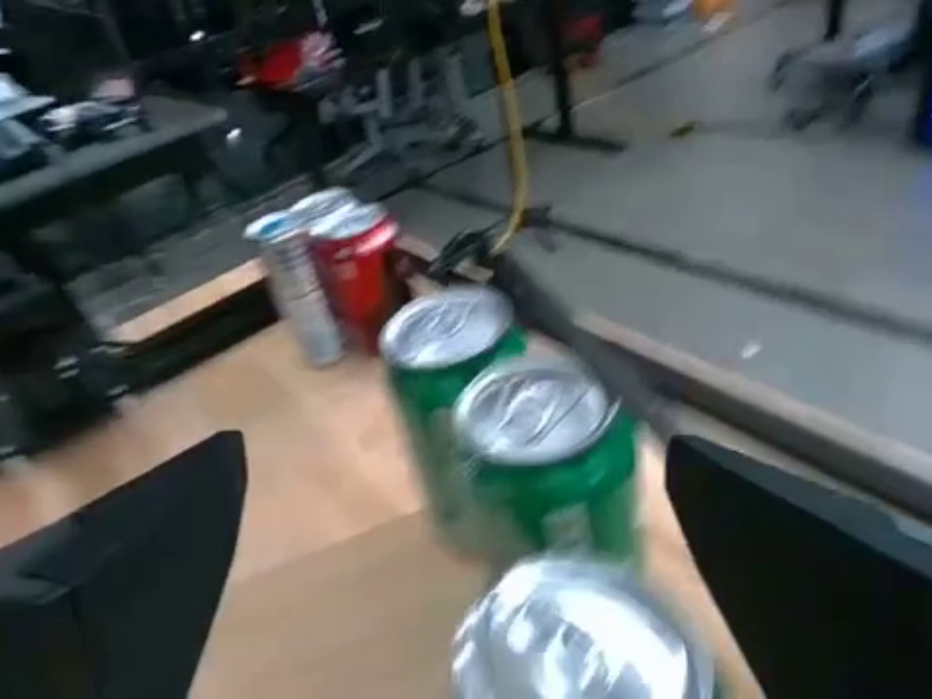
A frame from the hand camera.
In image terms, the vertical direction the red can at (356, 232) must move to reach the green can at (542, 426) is down.
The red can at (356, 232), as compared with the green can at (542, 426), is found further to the left in the image.
